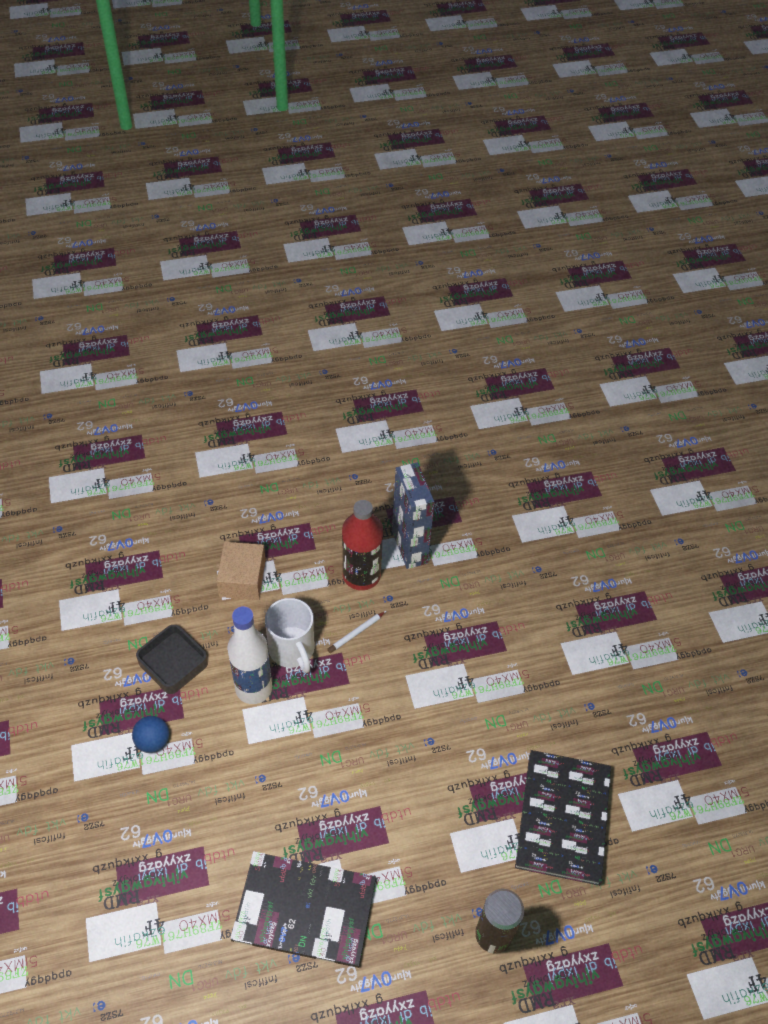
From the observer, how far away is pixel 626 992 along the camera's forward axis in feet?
4.949

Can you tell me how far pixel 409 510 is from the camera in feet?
5.813

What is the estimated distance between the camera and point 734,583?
6.247ft

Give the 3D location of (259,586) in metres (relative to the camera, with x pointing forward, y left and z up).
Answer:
(1.846, 0.211, -0.126)

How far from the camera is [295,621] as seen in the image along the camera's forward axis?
1.807m

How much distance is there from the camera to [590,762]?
1689 millimetres

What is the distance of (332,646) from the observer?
5.901 ft

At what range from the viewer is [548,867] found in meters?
1.592

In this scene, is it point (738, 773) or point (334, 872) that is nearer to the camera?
point (334, 872)

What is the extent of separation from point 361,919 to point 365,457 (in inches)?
33.29

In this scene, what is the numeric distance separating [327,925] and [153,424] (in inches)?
39.09

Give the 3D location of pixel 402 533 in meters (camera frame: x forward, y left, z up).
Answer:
(1.865, -0.032, -0.037)

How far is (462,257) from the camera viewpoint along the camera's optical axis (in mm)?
2375

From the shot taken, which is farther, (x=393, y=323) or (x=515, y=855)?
(x=393, y=323)

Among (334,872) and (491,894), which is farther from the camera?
(334,872)

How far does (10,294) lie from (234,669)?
107.3 centimetres

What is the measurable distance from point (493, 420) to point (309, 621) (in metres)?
0.591
